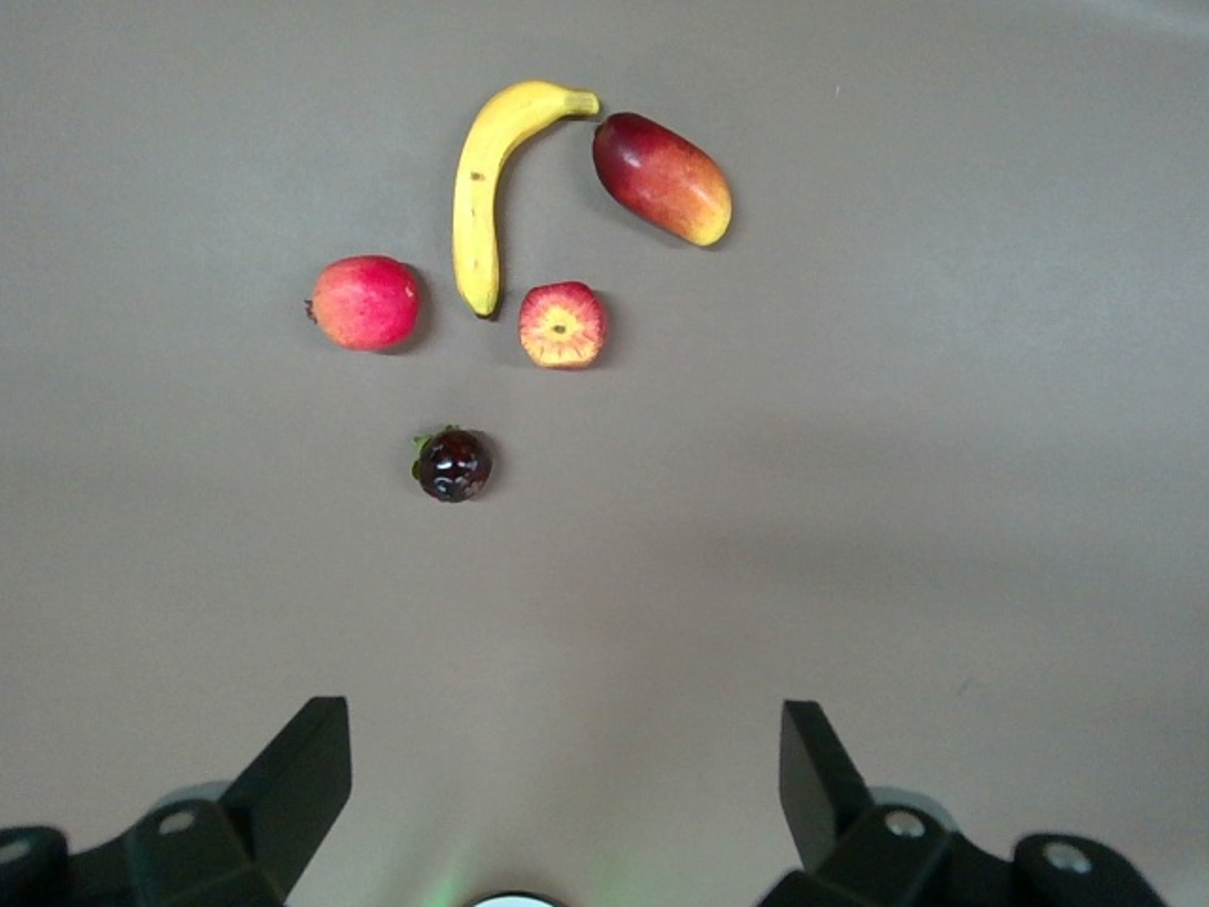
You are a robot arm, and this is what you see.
<question>the apple, width
Use a full sentence.</question>
<answer>The apple has a width of 0.066 m.</answer>
<question>Say the depth of the banana. Use a full sentence.</question>
<answer>From the lens, the banana is about 0.559 m away.</answer>
